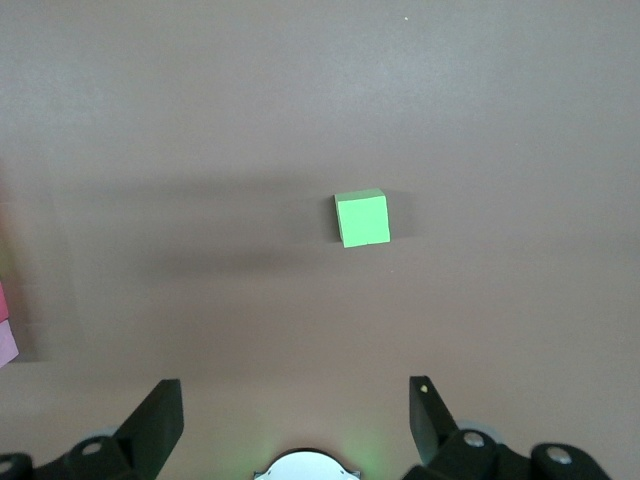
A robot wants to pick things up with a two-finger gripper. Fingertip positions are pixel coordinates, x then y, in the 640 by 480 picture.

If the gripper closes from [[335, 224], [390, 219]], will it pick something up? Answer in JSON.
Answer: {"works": true}

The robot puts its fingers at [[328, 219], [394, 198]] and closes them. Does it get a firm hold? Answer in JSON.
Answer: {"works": true}

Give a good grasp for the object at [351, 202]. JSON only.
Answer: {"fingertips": [[332, 220], [392, 211]]}

